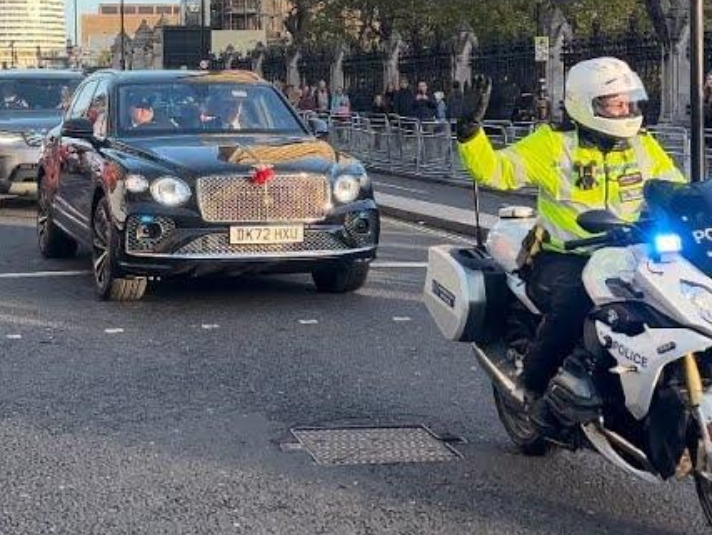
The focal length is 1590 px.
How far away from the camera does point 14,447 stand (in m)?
7.02

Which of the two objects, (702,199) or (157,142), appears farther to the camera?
(157,142)

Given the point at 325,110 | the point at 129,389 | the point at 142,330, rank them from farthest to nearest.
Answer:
the point at 325,110 > the point at 142,330 > the point at 129,389

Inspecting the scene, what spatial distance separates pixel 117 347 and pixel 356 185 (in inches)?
101

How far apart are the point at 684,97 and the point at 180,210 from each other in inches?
860

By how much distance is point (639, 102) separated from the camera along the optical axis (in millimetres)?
6166

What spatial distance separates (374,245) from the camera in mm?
11536

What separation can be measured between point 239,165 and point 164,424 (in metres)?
3.93

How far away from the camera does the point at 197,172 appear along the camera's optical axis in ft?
36.2

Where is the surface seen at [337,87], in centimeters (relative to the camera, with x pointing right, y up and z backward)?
(-63, 622, -5516)

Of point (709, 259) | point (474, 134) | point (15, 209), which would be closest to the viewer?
point (709, 259)

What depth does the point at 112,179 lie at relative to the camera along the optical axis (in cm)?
1137

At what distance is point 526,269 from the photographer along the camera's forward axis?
6.43m

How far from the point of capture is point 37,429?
7391mm

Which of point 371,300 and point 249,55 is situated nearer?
point 371,300

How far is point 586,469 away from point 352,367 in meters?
2.52

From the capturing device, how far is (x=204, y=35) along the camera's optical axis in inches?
2804

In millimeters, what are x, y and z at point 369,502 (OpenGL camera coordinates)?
(51, -896, -6052)

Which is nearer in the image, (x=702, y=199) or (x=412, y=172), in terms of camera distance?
(x=702, y=199)

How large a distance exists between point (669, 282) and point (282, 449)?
2364 mm

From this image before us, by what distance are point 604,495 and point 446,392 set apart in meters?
2.12

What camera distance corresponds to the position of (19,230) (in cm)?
1697

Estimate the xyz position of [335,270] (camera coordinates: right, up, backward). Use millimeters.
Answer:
(-149, -25, -11853)
